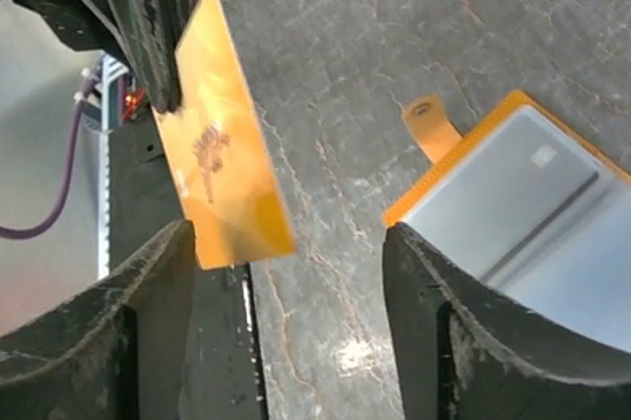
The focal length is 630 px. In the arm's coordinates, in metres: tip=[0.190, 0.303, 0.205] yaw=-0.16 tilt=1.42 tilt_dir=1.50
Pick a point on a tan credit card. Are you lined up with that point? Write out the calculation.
Tan credit card: pixel (213, 146)
Where the gripper would land if lowered straight down: (286, 235)
Error right in the image ~ -0.008 m
Error up in the image ~ 0.016 m
Image right, in the arm's axes = (cos(yaw), sin(yaw)) = (cos(-0.16), sin(-0.16)) = (0.987, -0.159)
Image up, in the arm's axes = (-sin(yaw), cos(yaw)) = (0.159, 0.987)
Move = error right * image right + error up * image up = -0.008 * (0.987, -0.159) + 0.016 * (0.159, 0.987) = (-0.005, 0.017) m
Goal = tip + move = (0.190, 0.303) + (-0.005, 0.017) = (0.185, 0.320) m
Distance to move = sqrt((-0.005)**2 + 0.017**2) = 0.018 m
Lined up (within 0.02 m)? 0.018 < 0.02, so yes
